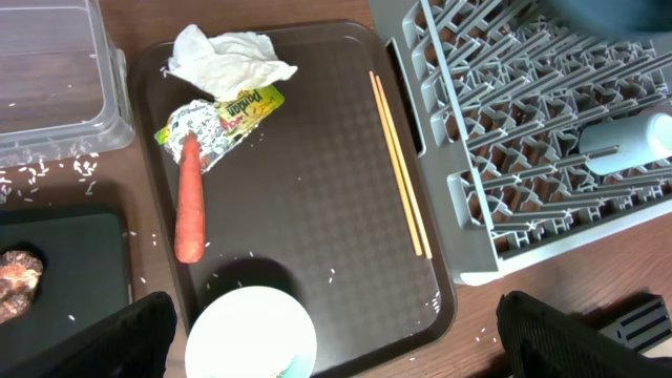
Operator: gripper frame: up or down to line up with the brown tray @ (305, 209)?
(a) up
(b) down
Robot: (b)
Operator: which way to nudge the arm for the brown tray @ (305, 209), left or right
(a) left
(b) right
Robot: (a)
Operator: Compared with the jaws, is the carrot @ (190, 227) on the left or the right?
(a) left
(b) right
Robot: (a)
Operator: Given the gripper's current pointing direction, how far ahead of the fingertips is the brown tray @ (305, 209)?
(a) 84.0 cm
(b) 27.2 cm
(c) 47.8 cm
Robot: (b)
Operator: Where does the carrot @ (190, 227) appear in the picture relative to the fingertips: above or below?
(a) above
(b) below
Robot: (a)
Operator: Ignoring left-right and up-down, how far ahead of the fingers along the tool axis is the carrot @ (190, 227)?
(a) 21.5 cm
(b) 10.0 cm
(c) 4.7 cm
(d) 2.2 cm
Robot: (a)
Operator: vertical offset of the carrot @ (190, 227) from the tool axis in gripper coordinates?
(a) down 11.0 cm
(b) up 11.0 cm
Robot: (a)
